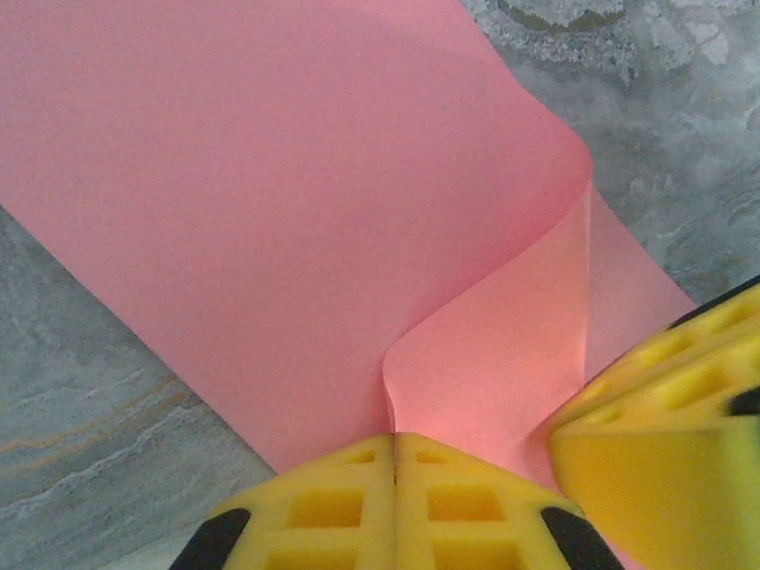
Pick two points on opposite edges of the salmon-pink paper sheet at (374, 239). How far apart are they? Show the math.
True size ~ 13.0 cm
Endpoints: (39, 239), (633, 239)
Size in the image = 633 - 39 = 594 px
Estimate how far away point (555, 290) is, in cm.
11.0
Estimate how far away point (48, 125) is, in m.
0.08
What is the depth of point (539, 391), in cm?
10.6
